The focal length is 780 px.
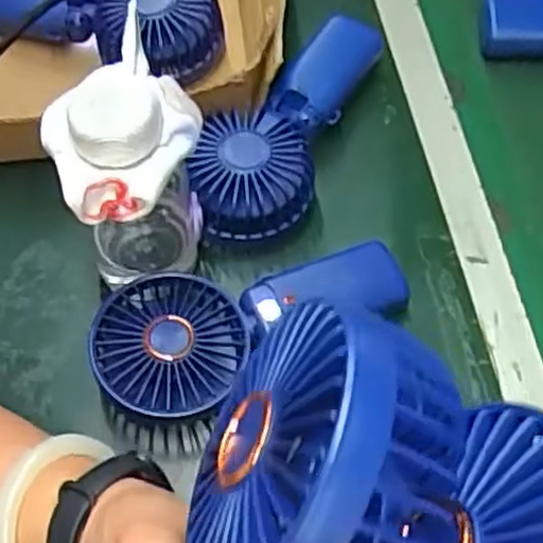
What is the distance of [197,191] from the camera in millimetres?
467

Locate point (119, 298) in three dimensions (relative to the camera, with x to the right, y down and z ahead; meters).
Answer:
(-0.087, 0.015, 0.439)

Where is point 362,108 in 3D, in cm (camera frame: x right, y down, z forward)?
(5.9, -10.7, 54.2)

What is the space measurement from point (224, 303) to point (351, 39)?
0.689 ft

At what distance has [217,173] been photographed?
47.1cm

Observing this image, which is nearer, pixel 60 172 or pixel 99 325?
pixel 60 172

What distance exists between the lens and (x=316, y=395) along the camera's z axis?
20.7 cm

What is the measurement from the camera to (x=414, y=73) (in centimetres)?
57.2

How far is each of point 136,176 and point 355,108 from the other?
0.673 feet

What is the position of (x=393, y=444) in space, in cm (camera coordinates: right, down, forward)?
(2.7, 3.9, 17.7)

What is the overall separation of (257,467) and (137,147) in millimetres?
213

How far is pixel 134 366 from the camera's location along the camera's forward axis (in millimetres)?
422

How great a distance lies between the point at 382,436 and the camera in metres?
0.177

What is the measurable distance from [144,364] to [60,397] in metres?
0.069

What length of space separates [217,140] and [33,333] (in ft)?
0.534

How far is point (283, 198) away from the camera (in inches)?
18.89

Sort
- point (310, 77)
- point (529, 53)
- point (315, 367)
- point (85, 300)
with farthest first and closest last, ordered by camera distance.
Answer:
point (529, 53)
point (310, 77)
point (85, 300)
point (315, 367)

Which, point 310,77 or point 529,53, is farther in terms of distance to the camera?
point 529,53

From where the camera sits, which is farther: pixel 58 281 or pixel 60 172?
pixel 58 281

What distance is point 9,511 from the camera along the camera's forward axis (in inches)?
12.19

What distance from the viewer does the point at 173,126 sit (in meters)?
0.387

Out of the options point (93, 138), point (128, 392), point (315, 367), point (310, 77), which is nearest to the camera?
point (315, 367)

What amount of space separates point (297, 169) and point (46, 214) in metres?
0.165
